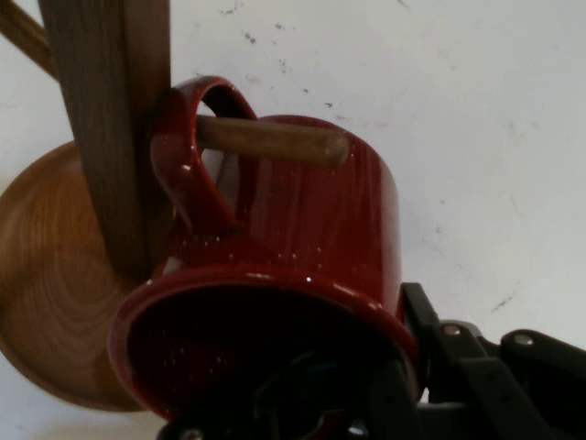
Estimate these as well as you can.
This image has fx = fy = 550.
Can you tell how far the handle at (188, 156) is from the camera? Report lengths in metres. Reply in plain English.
The distance from the camera to the handle at (188, 156) is 0.138 m.
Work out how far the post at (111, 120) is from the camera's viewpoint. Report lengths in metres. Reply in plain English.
In this image, the depth of the post at (111, 120) is roughly 0.148 m.
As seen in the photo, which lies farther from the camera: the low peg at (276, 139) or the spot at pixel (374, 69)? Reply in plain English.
Out of the low peg at (276, 139) and the spot at pixel (374, 69), the one further from the camera is the spot at pixel (374, 69).
